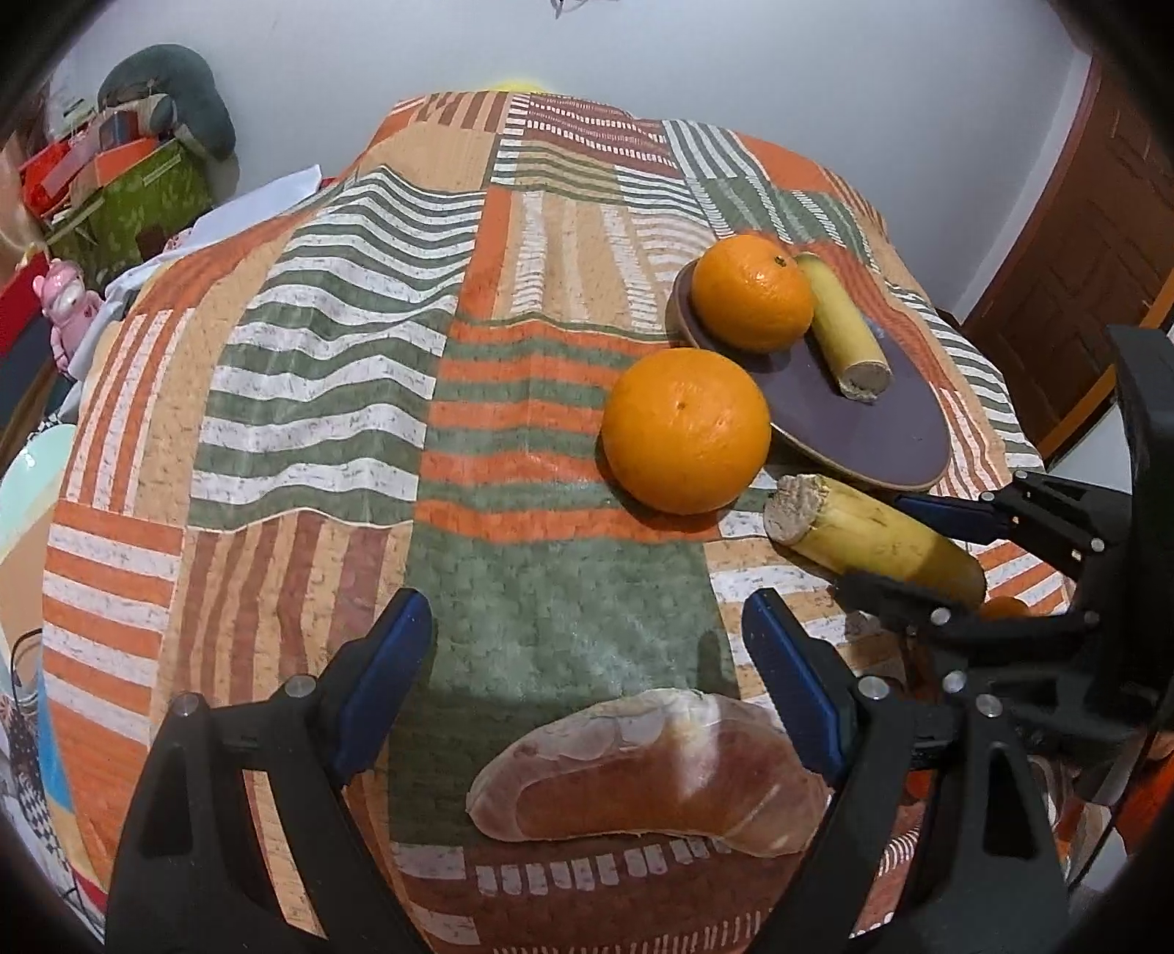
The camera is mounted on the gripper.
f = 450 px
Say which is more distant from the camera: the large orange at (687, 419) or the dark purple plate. the dark purple plate
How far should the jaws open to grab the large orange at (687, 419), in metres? 0.062 m
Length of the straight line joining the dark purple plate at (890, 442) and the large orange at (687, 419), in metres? 0.160 m
